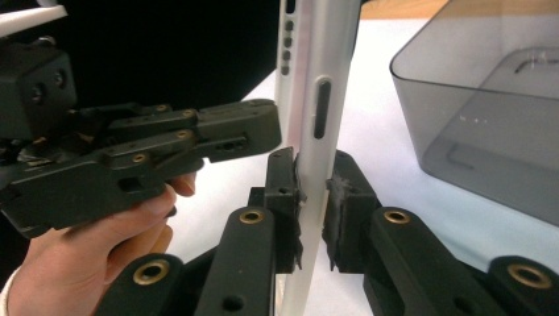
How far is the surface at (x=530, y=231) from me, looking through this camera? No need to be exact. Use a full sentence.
From the viewpoint of this photo, the surface at (x=530, y=231) is 17 cm away.
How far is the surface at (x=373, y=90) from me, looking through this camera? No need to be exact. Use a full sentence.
From the viewpoint of this photo, the surface at (x=373, y=90) is 33 cm away.
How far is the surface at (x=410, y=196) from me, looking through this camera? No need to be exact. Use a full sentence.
From the viewpoint of this photo, the surface at (x=410, y=196) is 22 cm away.
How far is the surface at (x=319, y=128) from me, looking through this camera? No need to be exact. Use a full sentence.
From the viewpoint of this photo, the surface at (x=319, y=128) is 8 cm away.
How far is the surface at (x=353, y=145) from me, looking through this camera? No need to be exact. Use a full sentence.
From the viewpoint of this photo, the surface at (x=353, y=145) is 29 cm away.
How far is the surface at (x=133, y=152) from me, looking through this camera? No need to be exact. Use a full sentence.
From the viewpoint of this photo, the surface at (x=133, y=152) is 12 cm away.
